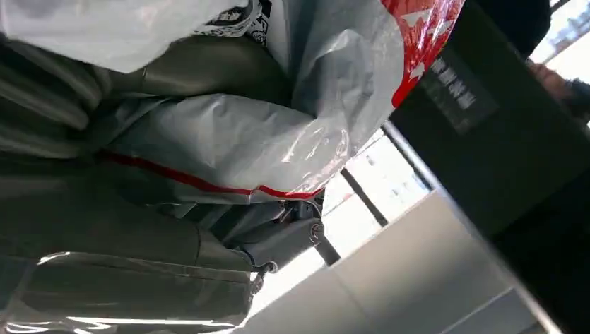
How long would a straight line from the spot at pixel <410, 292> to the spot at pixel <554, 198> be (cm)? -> 259.3 centimeters
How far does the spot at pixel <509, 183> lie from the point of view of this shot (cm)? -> 33.7 centimeters
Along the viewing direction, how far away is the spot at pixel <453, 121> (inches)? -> 13.4 inches
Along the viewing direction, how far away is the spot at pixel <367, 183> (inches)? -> 109.0 inches
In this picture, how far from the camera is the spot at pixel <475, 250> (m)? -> 2.537 meters
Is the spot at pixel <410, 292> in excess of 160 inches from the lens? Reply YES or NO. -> NO
